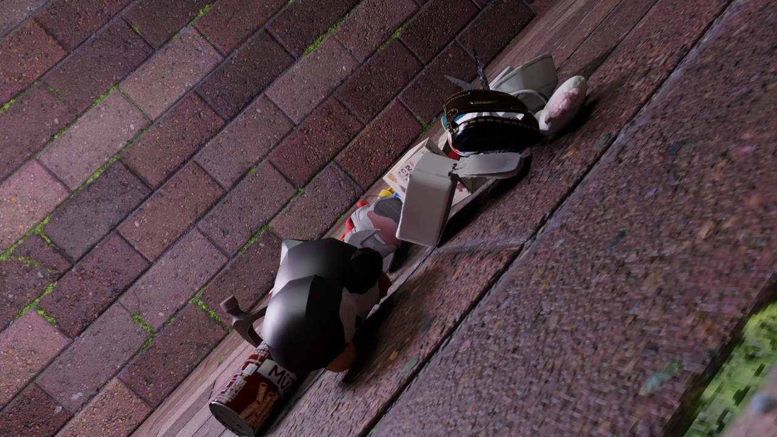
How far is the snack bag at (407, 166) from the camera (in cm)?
87.7
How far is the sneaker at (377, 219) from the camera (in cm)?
88.2
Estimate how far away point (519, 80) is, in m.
0.814
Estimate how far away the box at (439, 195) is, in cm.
70.0
